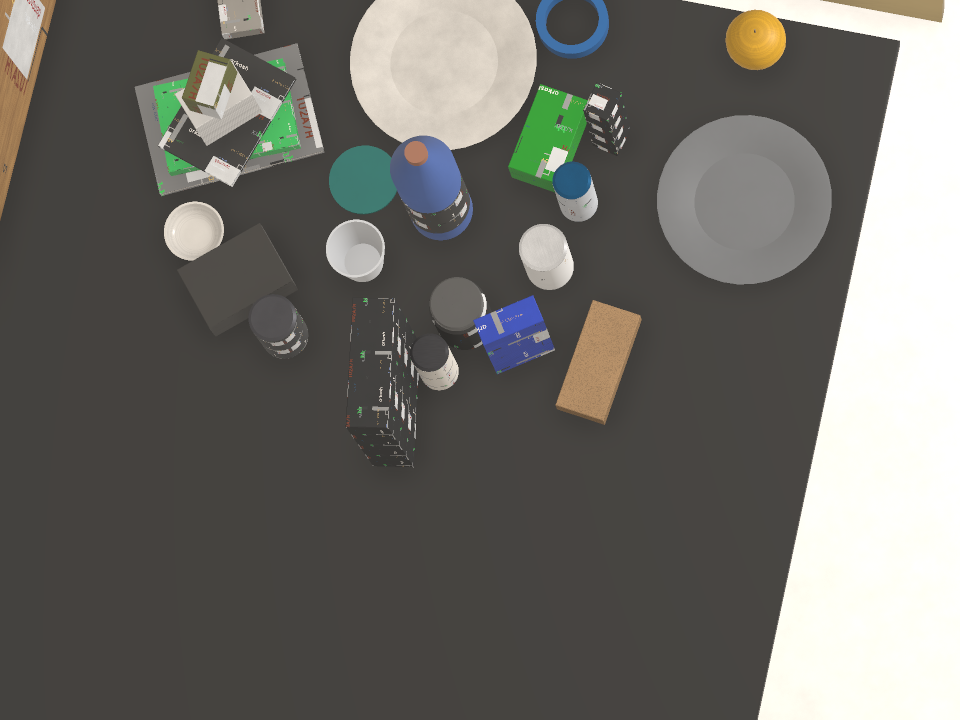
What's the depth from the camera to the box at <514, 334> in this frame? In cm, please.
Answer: Close to 519 cm.
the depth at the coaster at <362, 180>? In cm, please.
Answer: 544 cm.
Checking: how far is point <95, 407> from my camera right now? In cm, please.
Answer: The depth is 541 cm.
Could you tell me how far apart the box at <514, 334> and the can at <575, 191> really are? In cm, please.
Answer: Straight line: 23 cm.
